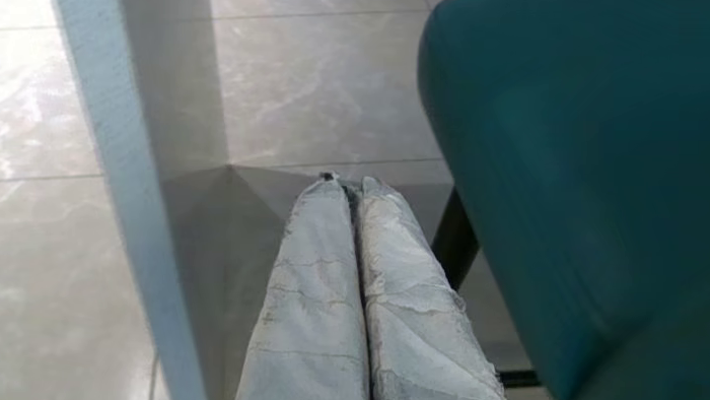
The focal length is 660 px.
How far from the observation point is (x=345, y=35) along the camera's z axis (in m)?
1.727

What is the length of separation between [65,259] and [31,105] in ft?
1.716

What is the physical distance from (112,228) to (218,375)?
1.409 ft

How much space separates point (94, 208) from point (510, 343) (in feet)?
2.551

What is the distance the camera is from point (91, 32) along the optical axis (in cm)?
42.0

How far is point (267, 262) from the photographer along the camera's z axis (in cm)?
111.9

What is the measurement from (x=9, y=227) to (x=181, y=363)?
2.134ft

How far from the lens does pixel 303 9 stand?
1.810m

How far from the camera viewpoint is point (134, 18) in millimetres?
453

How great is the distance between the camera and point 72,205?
3.962ft

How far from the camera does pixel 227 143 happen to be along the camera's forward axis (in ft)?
4.219

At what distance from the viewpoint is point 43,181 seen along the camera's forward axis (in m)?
1.257

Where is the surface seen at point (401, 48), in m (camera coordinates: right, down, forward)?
(0.110, -0.377, 1.688)

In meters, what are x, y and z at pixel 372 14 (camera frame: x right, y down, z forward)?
(0.042, -0.494, 1.808)

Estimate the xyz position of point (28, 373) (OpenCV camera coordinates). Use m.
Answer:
(-0.487, 0.258, 0.929)

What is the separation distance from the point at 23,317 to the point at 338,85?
86.0cm

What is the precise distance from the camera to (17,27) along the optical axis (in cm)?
170.4

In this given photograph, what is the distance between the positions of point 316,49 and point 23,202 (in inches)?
31.40
